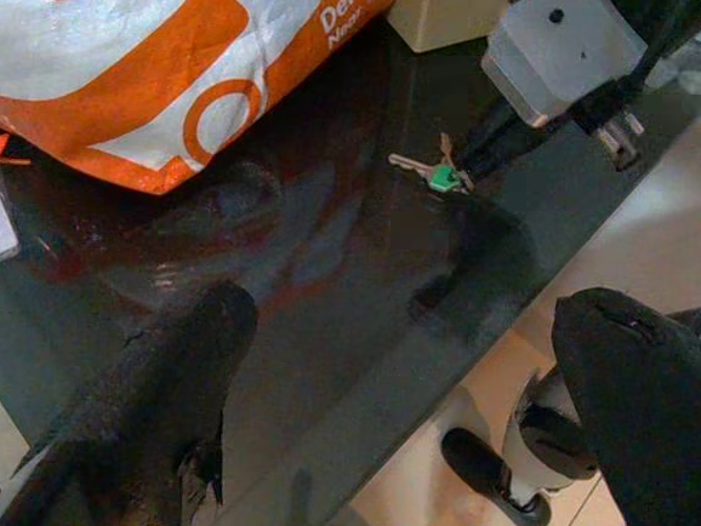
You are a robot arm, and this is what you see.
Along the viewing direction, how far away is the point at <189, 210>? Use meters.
roughly 0.295m
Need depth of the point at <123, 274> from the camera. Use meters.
roughly 0.272m
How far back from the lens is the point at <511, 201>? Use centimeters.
roughly 29.5cm
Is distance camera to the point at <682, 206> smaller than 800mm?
yes
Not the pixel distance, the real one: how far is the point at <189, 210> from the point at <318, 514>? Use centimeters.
roughly 18.3cm
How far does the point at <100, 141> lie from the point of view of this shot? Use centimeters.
roughly 26.4cm
